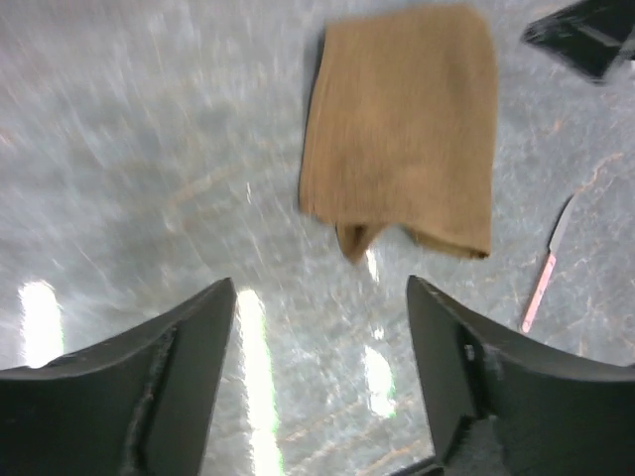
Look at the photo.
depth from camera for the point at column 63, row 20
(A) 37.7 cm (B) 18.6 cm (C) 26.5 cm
(C)
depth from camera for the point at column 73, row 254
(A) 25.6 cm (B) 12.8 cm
(A)
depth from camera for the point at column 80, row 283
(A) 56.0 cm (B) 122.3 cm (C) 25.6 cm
(C)
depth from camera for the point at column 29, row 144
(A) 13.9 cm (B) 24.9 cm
(B)
